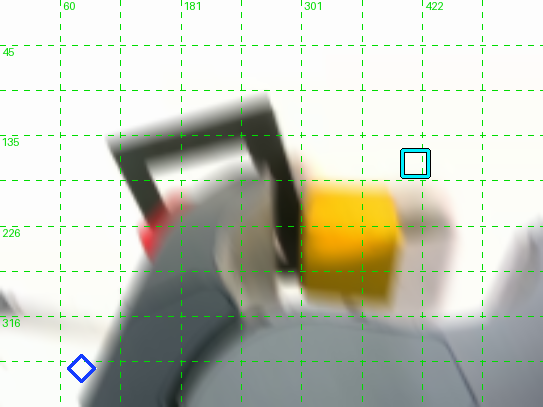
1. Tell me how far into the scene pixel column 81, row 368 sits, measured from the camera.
30.7 cm
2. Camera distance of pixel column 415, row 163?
15.6 cm
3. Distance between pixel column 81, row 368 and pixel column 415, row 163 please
33.7 cm
